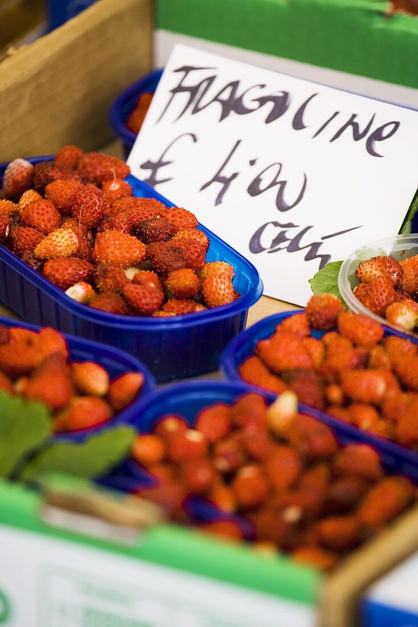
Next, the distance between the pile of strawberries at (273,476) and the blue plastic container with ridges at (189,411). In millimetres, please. 65 millimetres
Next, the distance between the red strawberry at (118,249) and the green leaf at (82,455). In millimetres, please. 170 millimetres
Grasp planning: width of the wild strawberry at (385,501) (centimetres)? 1.4 centimetres
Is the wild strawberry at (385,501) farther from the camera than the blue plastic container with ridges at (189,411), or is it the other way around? the blue plastic container with ridges
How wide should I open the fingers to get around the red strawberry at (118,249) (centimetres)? 1.6 centimetres
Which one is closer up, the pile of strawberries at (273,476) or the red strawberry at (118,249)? the pile of strawberries
